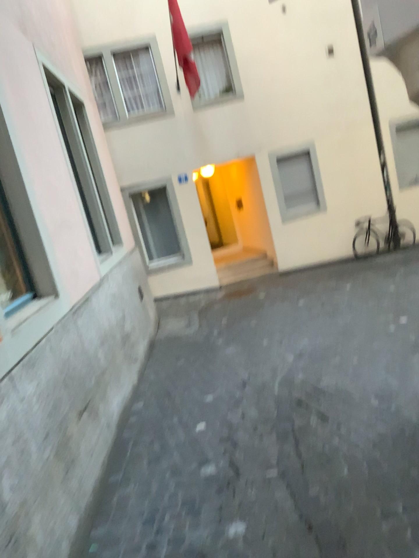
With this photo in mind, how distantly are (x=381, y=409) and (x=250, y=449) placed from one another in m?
1.01

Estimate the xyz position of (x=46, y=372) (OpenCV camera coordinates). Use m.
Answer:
(-0.93, 0.57, 2.67)

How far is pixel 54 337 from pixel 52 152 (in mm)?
1953

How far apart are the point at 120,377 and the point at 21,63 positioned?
113 inches

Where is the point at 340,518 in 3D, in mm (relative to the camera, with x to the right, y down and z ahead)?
(660, 1231, 2332)

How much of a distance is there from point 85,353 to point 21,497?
156 cm

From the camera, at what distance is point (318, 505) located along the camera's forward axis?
8.12 feet

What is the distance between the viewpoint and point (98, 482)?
3.12 meters

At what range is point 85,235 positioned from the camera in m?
4.76

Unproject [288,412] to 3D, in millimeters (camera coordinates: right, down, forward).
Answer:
(652, 1140, 3818)

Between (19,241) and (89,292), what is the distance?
1.05m

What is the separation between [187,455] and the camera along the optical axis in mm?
3398

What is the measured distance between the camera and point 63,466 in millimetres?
2572

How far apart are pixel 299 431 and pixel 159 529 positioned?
129 cm

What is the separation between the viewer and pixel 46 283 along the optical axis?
10.6 ft

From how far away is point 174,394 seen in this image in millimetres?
4797

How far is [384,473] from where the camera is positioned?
2.63 m

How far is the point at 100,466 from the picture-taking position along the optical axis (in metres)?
3.26
